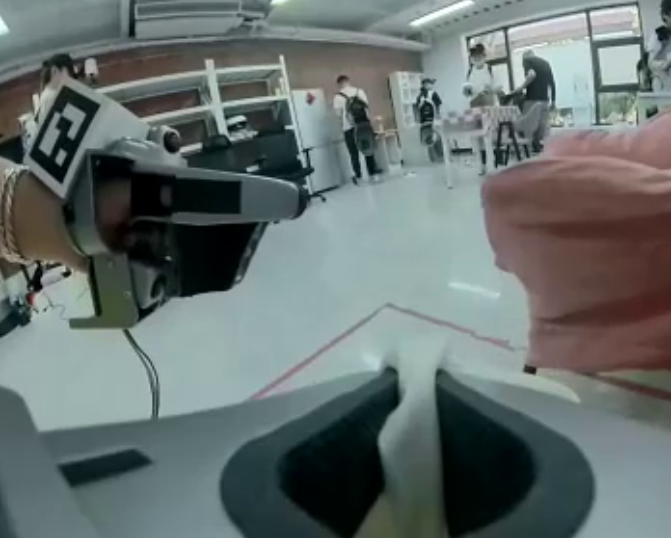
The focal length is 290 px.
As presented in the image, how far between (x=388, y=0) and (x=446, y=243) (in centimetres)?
433.1

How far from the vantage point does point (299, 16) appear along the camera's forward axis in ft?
11.75

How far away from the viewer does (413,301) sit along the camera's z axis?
4.337 ft

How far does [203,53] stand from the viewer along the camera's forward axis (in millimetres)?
3444

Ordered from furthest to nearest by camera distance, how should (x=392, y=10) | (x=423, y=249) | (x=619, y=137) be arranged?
(x=392, y=10) → (x=423, y=249) → (x=619, y=137)

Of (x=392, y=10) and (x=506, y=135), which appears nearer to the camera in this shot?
(x=506, y=135)

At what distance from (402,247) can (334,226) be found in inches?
39.03

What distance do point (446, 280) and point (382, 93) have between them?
5121 millimetres

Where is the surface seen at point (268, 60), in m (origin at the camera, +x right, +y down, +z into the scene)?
(-1.202, -3.155, 3.901)

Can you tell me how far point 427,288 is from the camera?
1379mm

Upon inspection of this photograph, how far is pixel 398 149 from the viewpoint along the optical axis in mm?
5031

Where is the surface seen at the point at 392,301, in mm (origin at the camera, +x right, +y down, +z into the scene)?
(268, 162, 1382)

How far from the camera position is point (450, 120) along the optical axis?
2.31 meters

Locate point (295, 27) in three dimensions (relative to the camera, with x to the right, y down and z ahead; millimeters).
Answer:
(-842, -3723, 3734)

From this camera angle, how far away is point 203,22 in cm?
279.8

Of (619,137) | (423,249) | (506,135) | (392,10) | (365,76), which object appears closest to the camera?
(619,137)

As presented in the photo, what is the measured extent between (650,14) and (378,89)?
516.4 centimetres

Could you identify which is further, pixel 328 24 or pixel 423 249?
pixel 328 24

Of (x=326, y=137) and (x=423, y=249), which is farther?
(x=326, y=137)

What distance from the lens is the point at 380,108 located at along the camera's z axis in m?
5.11

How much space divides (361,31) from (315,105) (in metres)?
1.95

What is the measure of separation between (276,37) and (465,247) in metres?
4.38

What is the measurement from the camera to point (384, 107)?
5.13 m
